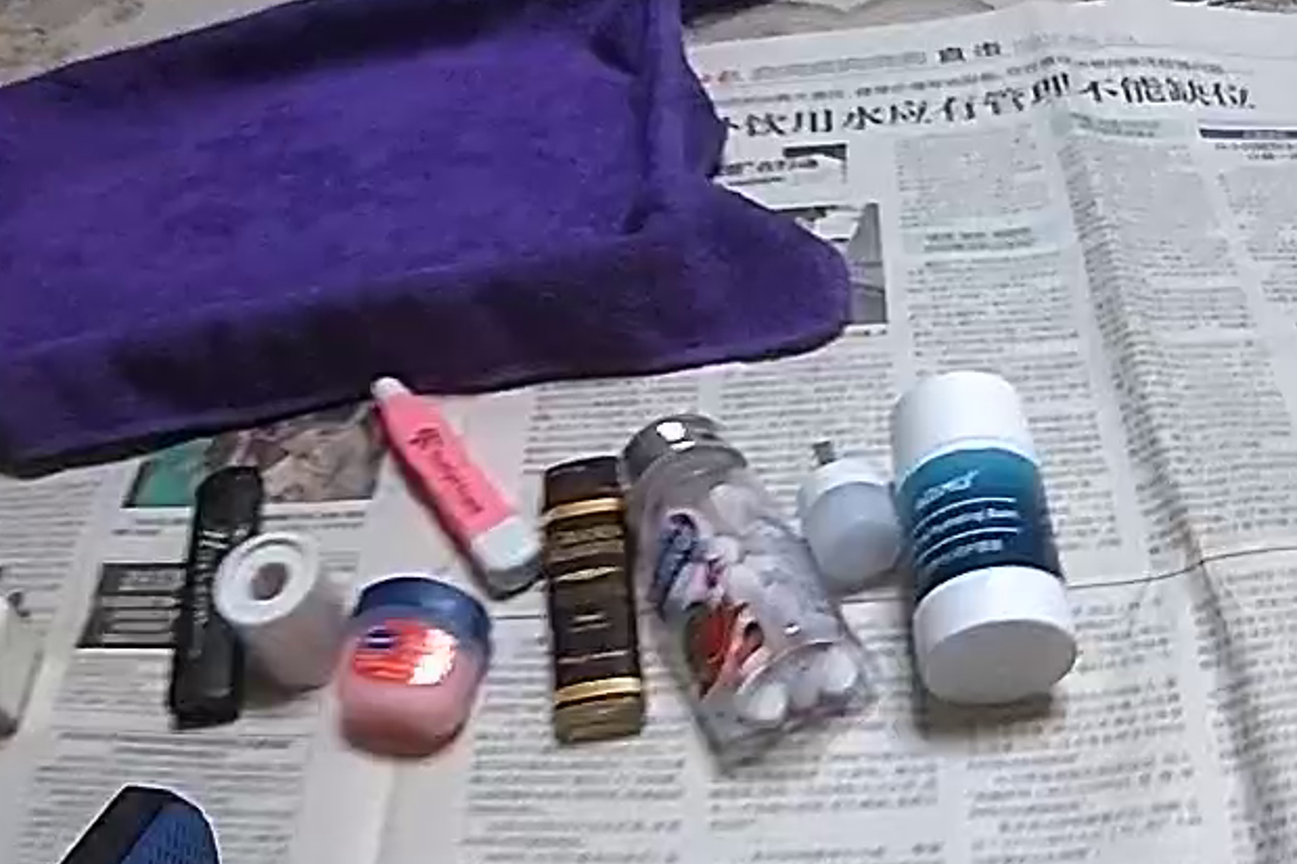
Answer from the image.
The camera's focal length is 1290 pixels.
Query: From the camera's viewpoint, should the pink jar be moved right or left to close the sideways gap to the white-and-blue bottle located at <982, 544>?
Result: right
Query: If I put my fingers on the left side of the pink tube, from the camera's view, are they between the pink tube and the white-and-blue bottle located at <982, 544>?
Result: no
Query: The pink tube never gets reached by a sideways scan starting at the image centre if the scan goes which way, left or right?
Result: right
